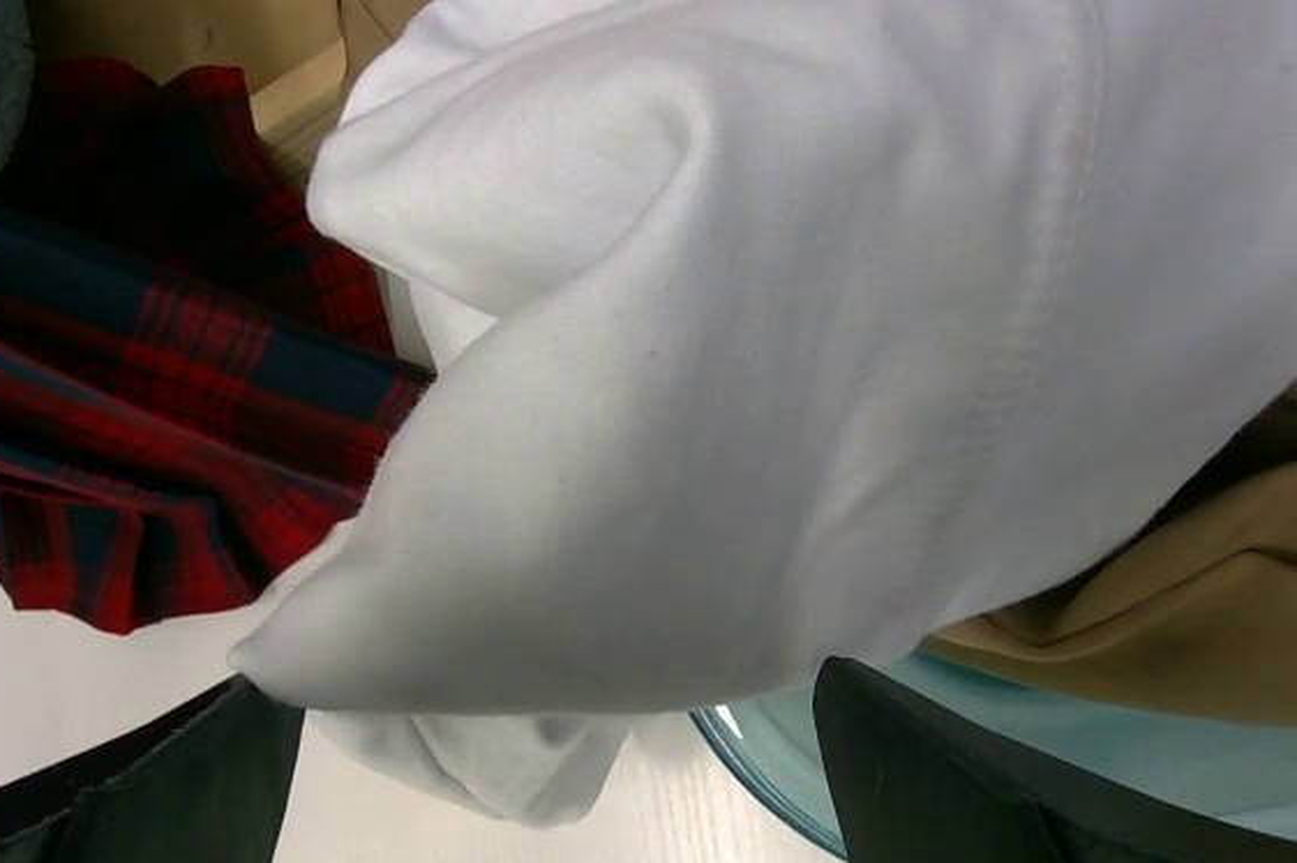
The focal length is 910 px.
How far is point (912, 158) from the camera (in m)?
0.122
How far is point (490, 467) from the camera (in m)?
0.118
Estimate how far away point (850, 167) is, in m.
0.119
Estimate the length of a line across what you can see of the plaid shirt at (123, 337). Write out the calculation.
Real span ≈ 23.7 cm
Opposite edges: (123, 68), (123, 631)
Span in pixels = 631 - 68 = 563 px
